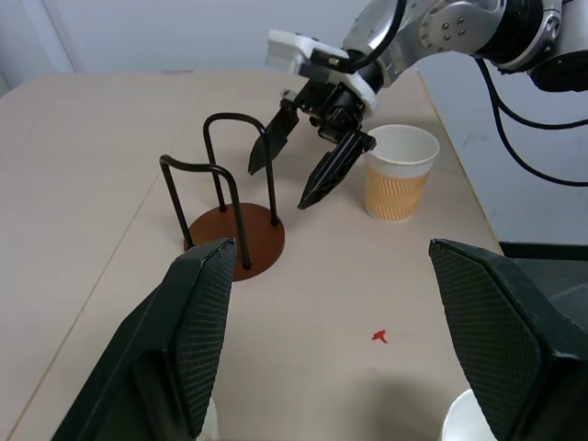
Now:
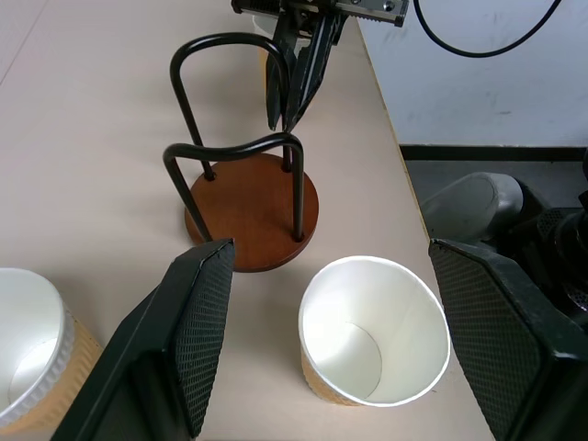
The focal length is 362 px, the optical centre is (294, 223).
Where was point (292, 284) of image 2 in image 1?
[403, 400]
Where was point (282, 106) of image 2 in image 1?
moved
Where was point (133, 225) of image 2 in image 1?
[248, 325]
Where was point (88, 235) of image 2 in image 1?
hidden
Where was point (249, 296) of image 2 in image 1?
[359, 409]
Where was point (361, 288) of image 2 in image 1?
hidden
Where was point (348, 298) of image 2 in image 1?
[475, 427]
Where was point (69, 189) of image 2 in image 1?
hidden
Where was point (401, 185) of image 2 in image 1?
hidden
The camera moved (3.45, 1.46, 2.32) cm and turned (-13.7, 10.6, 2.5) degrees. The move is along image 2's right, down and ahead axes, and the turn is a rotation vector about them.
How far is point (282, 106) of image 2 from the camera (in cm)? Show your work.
Match in image 1: it moved, so can't triangulate
Depth ≈ 22.9 cm
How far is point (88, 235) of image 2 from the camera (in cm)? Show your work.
Match in image 1: hidden, so can't triangulate
Depth ≈ 28.5 cm
